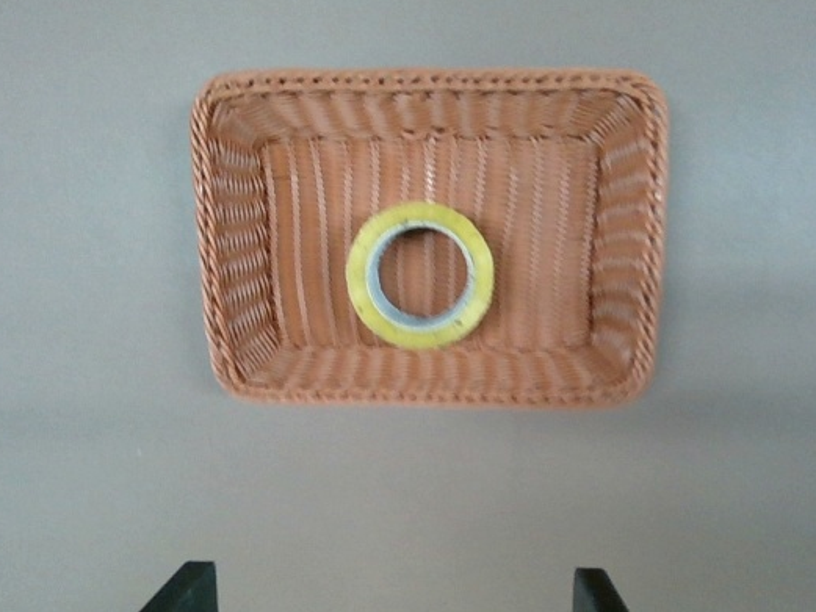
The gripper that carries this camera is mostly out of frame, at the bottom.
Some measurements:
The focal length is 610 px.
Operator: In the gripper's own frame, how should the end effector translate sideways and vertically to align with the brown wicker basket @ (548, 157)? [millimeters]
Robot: 102 millimeters to the right, 205 millimeters up
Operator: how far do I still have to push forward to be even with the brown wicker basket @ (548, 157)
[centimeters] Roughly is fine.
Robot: 34 centimeters
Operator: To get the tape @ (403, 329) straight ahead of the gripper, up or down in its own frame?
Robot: up
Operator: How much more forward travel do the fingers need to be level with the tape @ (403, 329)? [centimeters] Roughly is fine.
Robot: 32 centimeters
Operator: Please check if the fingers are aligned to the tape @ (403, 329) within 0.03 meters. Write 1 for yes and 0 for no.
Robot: 0
